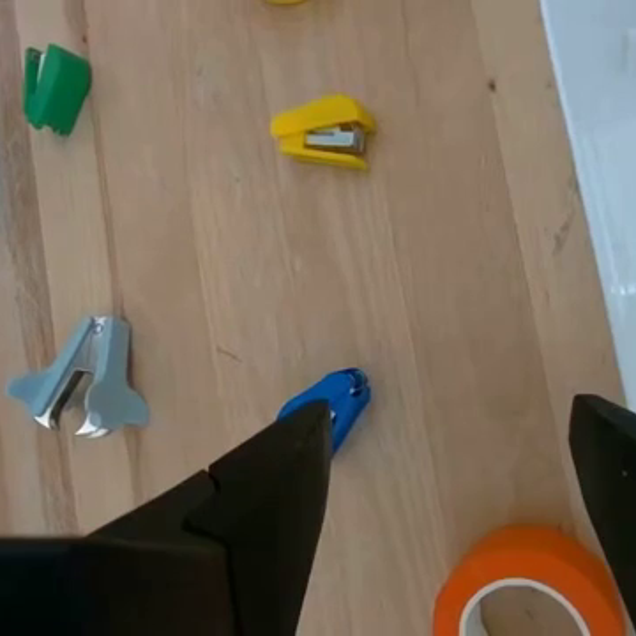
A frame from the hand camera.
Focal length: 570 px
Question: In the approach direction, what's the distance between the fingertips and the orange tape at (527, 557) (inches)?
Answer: 1.9 in

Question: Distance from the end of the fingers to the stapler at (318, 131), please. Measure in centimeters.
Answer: 15.1 cm

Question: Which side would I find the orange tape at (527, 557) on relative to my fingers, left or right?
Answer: right

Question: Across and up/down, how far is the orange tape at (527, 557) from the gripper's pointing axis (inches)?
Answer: right by 1.3 in, then down by 3.1 in

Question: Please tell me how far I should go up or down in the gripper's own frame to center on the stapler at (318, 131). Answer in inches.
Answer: up by 1.8 in

